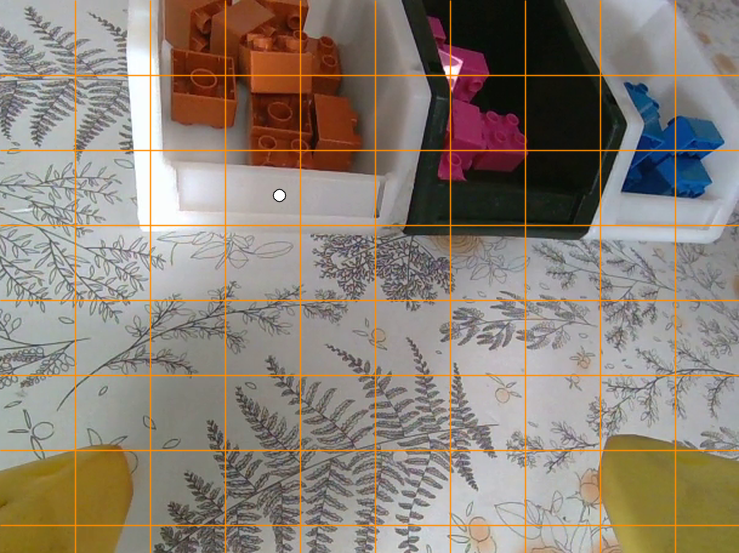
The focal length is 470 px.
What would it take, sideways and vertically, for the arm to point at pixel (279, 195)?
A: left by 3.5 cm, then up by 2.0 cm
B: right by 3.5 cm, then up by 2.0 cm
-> A
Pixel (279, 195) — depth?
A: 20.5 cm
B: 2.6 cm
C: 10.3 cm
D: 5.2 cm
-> A
